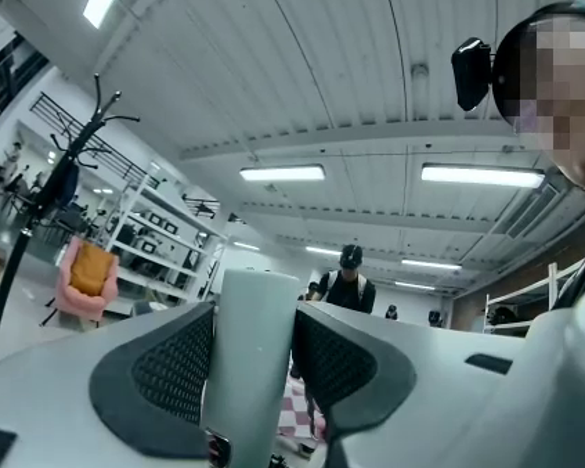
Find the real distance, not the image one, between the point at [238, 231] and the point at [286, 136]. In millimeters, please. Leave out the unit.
3207
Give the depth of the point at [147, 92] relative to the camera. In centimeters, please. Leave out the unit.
187.6
